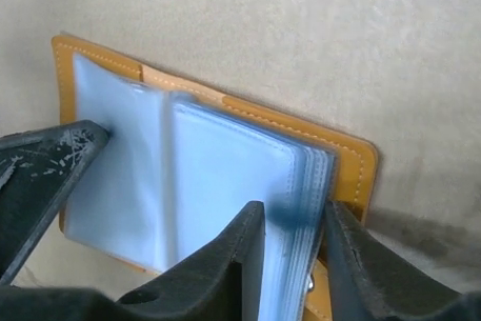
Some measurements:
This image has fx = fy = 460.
Q1. teleop check: sideways distance from claw to the card holder at 355,151? Reply in plain English.
A1. For the card holder at 355,151: 1.9 cm right.

Q2. How far is it, along the gripper's heading, from the fingertips to the card holder at 355,151? Reply in plain English.
A2. Around 0.9 cm to go.

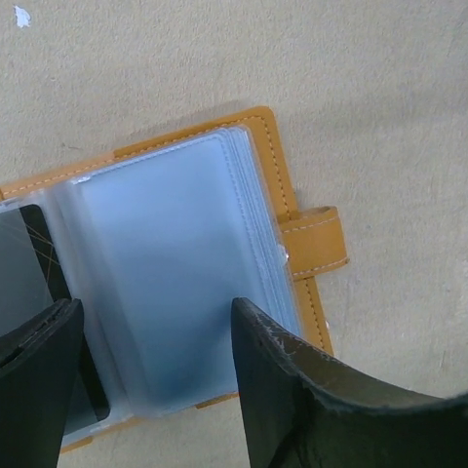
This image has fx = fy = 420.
Q3. teleop check: sideways distance from claw to the card holder at 180,229? Reply in plain English.
A3. For the card holder at 180,229: 0.9 cm right.

Q4. How far is it, along the gripper's heading, from the fingertips to the card holder at 180,229? Reply in plain English.
A4. Around 1.4 cm to go.

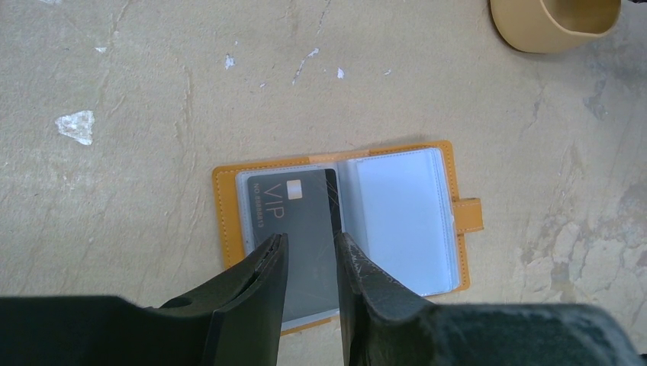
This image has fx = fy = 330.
Q5. teleop check: sideways distance from claw to the dark credit card at 293,197? Reply in plain English.
A5. For the dark credit card at 293,197: 1.2 cm left.

Q6. How far is it, along the gripper's heading, from the fingertips to the dark credit card at 293,197? Reply in plain English.
A6. Around 4.2 cm to go.

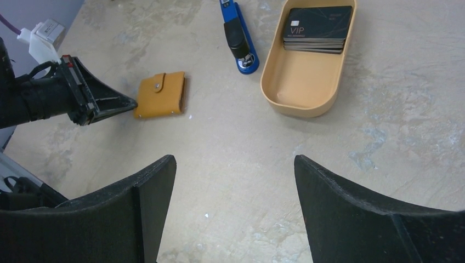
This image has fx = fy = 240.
Q7. teleop check: sideways distance from claw to the card holder at 160,96? Reply in plain English.
A7. For the card holder at 160,96: 13.5 cm left.

Q8. How far is it, along the gripper's heading, from the fingertips to the oval tan tray at 301,76? Reply in plain English.
A8. Around 20.9 cm to go.

